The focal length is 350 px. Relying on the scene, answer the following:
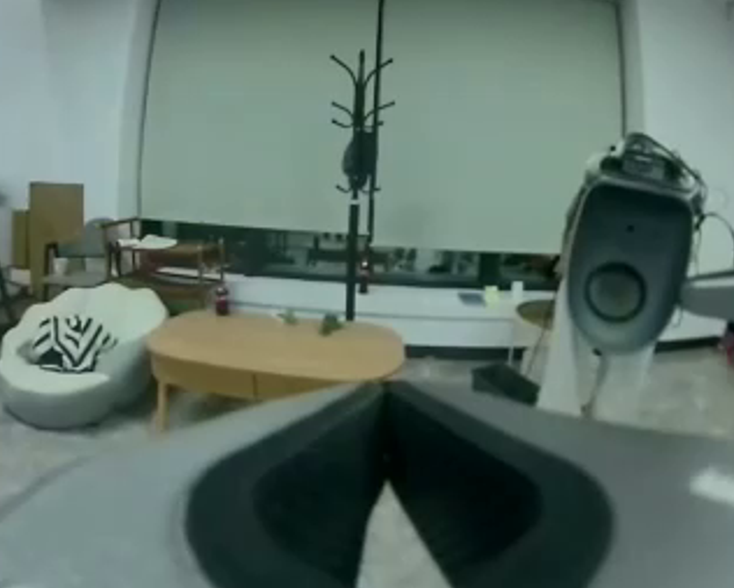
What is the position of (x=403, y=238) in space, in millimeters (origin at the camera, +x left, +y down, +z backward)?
(-230, -349, -2198)

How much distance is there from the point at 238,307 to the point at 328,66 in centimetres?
166.8

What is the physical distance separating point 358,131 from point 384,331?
0.942 m

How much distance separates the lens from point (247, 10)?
1.812 m

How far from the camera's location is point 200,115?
205.2 cm

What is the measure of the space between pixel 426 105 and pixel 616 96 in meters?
1.352

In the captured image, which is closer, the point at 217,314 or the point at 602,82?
the point at 217,314

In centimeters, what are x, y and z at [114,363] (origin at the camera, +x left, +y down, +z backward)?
(105.8, 33.9, -134.7)

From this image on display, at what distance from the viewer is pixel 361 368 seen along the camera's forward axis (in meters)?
1.202

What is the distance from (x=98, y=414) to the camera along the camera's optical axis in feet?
4.262

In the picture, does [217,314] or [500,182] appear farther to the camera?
[500,182]

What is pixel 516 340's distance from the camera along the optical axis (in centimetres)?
214.9

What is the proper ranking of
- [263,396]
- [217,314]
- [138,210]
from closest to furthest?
[263,396]
[217,314]
[138,210]

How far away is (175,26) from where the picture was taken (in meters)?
1.865

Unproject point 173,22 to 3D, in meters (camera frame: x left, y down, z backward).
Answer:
(1.446, -1.884, -1.854)

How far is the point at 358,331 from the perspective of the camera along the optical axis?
4.919 ft

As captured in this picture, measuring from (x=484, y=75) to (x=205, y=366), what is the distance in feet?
7.139

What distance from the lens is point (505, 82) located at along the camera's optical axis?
6.099 ft

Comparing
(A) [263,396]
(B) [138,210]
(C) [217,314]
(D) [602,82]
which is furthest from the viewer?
(B) [138,210]

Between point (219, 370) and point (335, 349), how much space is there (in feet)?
1.364

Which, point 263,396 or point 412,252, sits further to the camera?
point 412,252

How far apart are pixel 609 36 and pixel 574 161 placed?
3.192 feet

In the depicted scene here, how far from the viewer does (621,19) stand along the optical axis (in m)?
1.620
